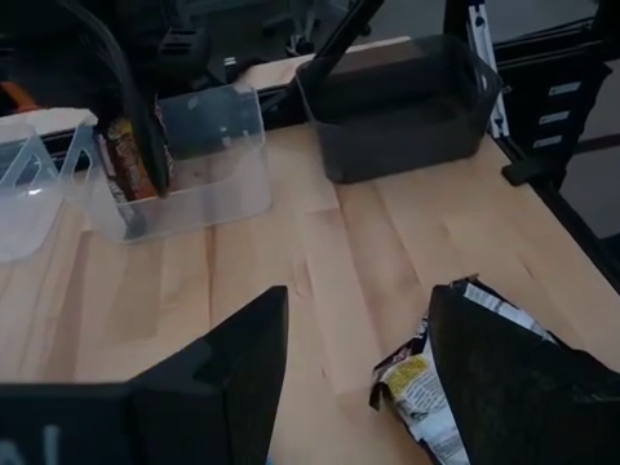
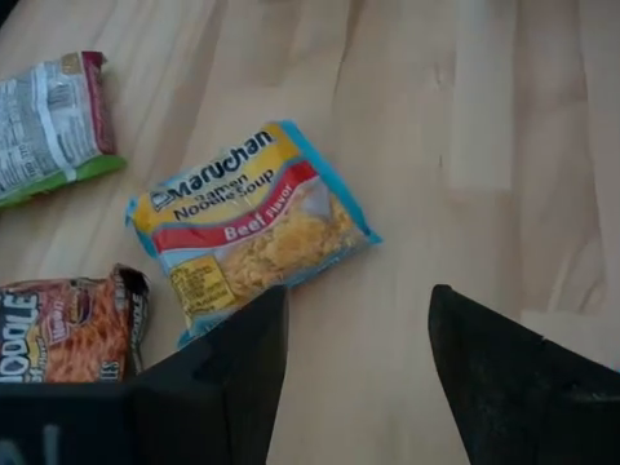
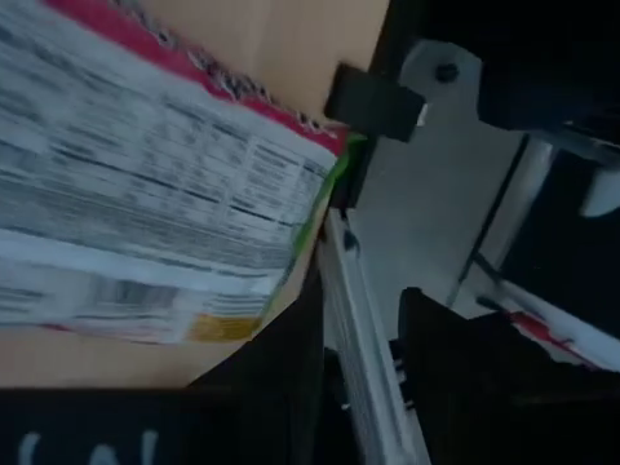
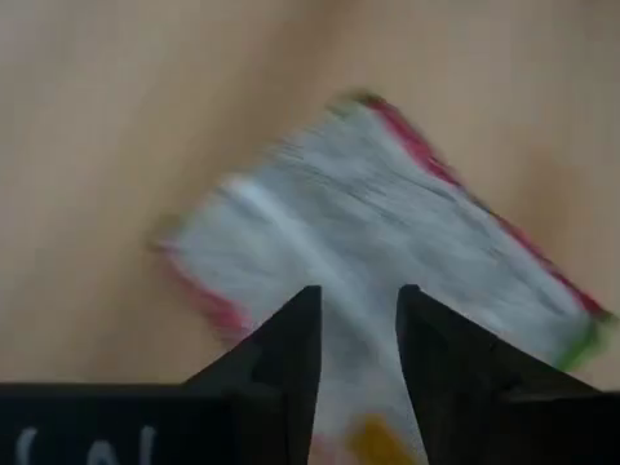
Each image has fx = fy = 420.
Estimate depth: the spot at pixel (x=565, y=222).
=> About 173 mm.
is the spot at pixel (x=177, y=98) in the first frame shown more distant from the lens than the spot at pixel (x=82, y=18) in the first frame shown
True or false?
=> True.
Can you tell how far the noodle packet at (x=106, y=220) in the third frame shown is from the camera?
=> About 142 mm.
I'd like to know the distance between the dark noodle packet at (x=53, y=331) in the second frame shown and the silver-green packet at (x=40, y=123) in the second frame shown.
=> About 172 mm.
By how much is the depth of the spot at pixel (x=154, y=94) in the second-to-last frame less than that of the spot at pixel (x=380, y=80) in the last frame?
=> 52 mm.
